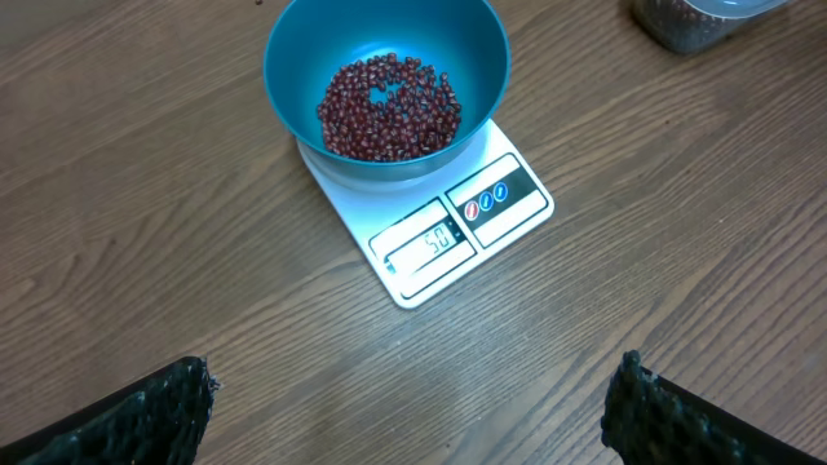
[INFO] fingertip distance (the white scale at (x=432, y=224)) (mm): 239
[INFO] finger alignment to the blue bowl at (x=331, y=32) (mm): 65 left and 69 up
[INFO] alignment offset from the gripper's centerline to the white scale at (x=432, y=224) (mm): 14 right and 67 down
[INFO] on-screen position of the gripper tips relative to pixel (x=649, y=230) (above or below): below
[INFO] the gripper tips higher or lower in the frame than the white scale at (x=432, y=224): lower
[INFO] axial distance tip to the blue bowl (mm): 292
